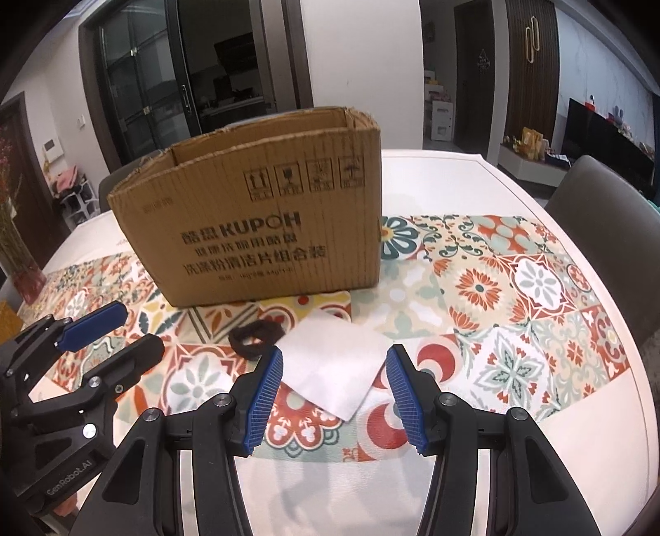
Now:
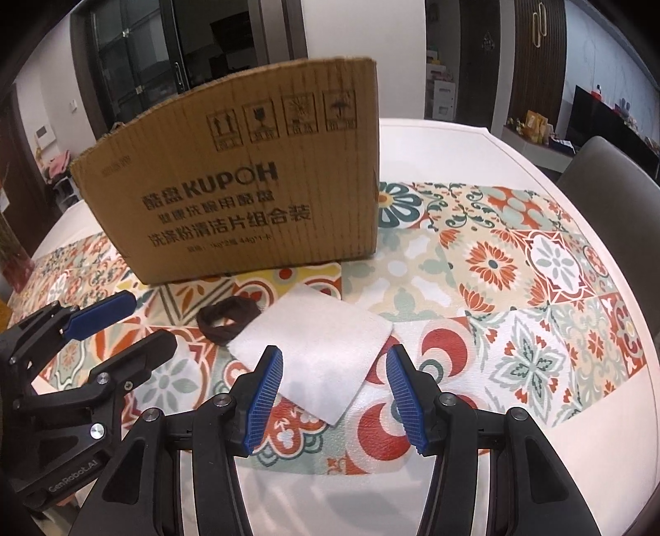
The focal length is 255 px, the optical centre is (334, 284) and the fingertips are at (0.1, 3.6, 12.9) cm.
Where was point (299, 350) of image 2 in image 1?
[317, 362]
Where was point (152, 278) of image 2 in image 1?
[182, 302]
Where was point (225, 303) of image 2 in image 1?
[253, 325]
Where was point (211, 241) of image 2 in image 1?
[241, 273]
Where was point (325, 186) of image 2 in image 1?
[338, 231]
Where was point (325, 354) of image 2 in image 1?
[338, 365]
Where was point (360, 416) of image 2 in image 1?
[368, 414]
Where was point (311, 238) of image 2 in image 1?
[326, 271]
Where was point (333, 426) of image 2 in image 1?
[347, 422]
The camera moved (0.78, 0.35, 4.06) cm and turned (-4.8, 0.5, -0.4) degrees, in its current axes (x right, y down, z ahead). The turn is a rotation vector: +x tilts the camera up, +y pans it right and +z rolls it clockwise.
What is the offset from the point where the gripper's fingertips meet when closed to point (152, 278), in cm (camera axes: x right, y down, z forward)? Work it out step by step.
Match in image 1: (182, 302)
Lens distortion: too large to triangulate
Depth ≈ 20.0 cm
Right of the camera ≈ -17.6 cm
Down from the camera ≈ -0.5 cm
From the fingertips = (right, down, depth) - fingertips = (-17.6, -0.5, 20.0) - (0.1, 3.6, 12.9) = (-17.7, -4.1, 7.1) cm
Between the fingers? no
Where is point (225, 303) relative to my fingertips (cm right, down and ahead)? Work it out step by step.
Match in image 1: (253, 325)
Lens distortion: too large to triangulate
Depth ≈ 17.7 cm
Right of the camera ≈ -8.1 cm
Down from the camera ≈ 1.4 cm
From the fingertips = (right, down, depth) - fingertips = (-8.1, 1.4, 17.7) - (0.1, 3.6, 12.9) = (-8.2, -2.2, 4.8) cm
Between the fingers? no
